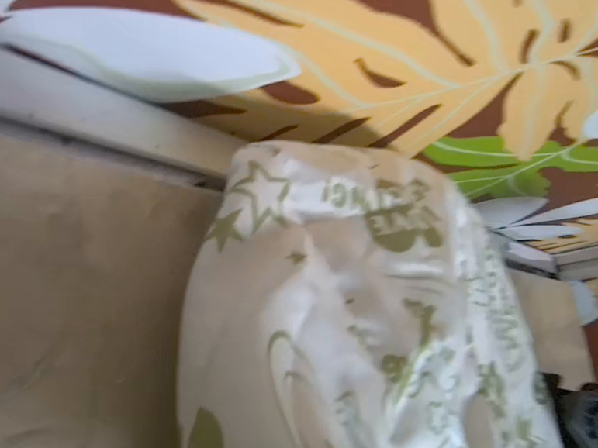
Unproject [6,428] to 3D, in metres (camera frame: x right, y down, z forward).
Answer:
(-0.070, 0.046, 0.111)

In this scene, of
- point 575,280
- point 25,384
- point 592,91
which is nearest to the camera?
point 25,384

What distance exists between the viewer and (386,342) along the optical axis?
0.17 meters

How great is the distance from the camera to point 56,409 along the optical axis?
0.12m

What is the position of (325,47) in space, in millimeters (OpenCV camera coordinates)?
(7, -61, 206)

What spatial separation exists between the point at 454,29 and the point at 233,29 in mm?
83

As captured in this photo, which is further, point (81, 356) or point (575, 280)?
point (575, 280)

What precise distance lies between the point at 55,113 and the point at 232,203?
6.6 cm

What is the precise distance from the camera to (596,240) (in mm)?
681

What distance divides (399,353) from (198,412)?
0.237 feet

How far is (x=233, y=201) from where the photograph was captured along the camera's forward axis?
0.17m

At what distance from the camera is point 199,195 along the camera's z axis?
190 millimetres

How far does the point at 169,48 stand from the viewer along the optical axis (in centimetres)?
18.4

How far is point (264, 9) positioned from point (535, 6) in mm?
97

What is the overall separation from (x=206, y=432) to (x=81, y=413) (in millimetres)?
35

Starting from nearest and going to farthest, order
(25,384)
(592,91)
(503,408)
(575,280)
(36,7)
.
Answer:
(25,384) → (36,7) → (503,408) → (592,91) → (575,280)

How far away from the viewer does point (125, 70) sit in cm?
18.8

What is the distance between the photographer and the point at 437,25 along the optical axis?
8.20 inches

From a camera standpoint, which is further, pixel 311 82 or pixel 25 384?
pixel 311 82

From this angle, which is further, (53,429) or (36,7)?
(36,7)

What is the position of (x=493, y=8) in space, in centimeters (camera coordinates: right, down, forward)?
(6.3, -7.0, 20.6)

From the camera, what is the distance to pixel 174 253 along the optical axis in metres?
0.17

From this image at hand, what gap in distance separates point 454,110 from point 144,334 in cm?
19.1
